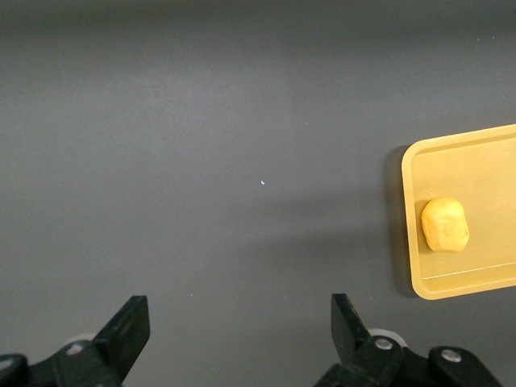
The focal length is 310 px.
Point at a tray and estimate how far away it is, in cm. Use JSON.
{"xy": [484, 161], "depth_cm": 49.6}
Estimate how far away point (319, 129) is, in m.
0.483
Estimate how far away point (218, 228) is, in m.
0.503
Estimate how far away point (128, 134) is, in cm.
47.5
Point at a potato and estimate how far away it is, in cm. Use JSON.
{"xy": [443, 225], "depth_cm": 46.7}
